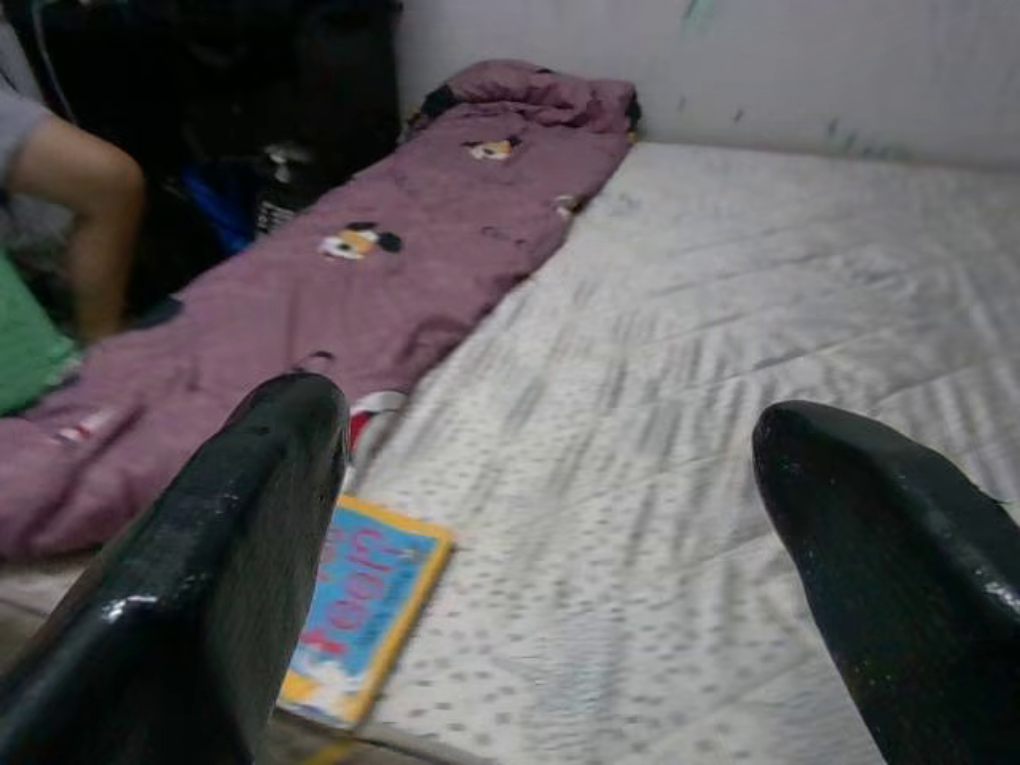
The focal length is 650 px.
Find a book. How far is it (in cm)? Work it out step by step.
Location: (362, 606)
Endpoints: (324, 724), (400, 513)
Apparent span = √((400 − 324)² + (724 − 513)²) = 224 px
Physical span ≈ 16.9 cm
Depth = focal length × physical span ÷ apparent span = 650 × 16.9 ÷ 224 = 49.0 cm
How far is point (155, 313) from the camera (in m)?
0.81
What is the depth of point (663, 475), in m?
0.58
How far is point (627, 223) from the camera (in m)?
1.05
